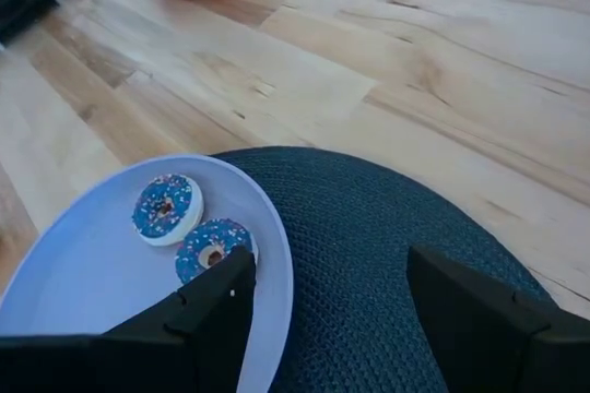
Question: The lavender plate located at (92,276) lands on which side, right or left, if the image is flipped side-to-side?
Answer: Right

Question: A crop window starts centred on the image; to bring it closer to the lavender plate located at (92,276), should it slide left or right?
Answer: Left

